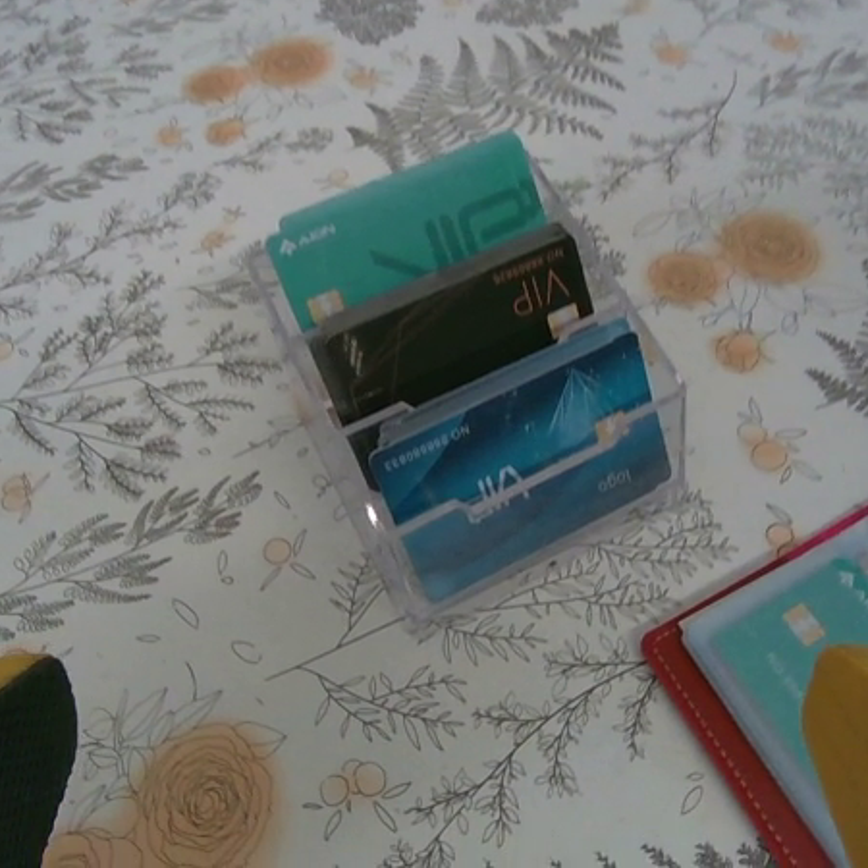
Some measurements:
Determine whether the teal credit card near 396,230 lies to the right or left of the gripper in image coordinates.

left

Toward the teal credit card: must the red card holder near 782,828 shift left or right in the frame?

left

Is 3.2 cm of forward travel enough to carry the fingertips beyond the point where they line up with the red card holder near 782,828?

no

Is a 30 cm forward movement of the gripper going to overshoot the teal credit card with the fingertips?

yes

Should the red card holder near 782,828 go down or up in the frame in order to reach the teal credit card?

up

